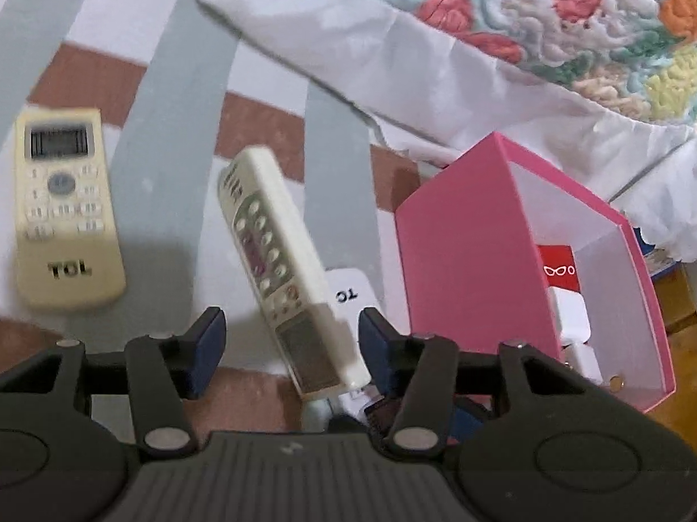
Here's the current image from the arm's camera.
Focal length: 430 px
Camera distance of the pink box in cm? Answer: 25.3
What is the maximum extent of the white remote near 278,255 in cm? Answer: 13.9
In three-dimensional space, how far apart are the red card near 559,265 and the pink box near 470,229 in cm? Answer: 22.9
